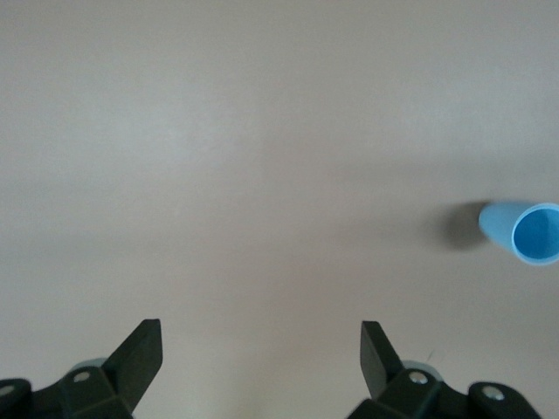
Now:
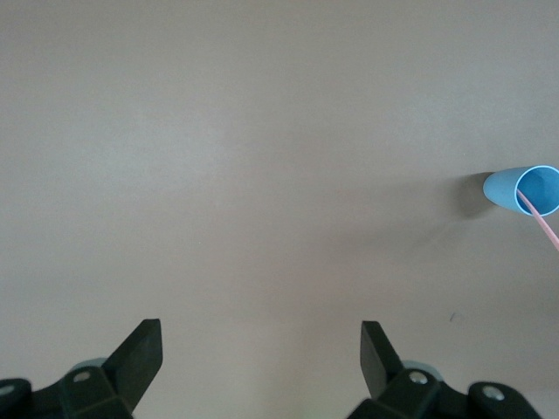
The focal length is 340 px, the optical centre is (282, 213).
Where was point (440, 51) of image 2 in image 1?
[444, 58]
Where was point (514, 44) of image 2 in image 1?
[532, 54]
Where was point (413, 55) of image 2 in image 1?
[412, 60]
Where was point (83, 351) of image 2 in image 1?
[28, 359]
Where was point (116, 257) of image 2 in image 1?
[67, 263]
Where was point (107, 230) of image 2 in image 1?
[58, 233]
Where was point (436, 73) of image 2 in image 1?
[437, 83]
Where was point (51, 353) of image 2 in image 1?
out of view
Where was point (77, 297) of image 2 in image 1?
[23, 302]
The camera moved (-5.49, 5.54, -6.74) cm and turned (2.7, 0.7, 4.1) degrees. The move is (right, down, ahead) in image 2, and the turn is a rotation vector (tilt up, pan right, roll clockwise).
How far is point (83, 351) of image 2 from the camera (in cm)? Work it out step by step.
Same point in image 1: (28, 359)
Lens distortion: small
With the camera's turn undone = (28, 359) rotated by (-2.7, -0.7, -4.1) degrees = (28, 399)
Parallax in x = 28 − 83 = -55 px
Pixels from centre = 28 − 282 = -254 px
Depth = (focal length × move right − pixels from centre × move ahead) ÷ parallax = (340 × (-5.49) − (-254) × (-6.74)) ÷ (-55) = (-1866.6 − 1711.96) ÷ (-55) = -3578.56 ÷ (-55) = 65.1 cm
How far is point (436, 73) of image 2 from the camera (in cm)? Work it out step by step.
Same point in image 1: (437, 83)
Lens distortion: small
With the camera's turn undone = (437, 83) rotated by (-2.7, -0.7, -4.1) degrees = (421, 91)
Parallax in y = 91 − 73 = 18 px
Pixels from centre = 91 − 213 = -122 px
Depth = (focal length × move down − pixels from centre × move ahead) ÷ parallax = (340 × 5.54 − (-122) × (-6.74)) ÷ 18 = (1883.6 − 822.28) ÷ 18 = 1061.32 ÷ 18 = 59.0 cm
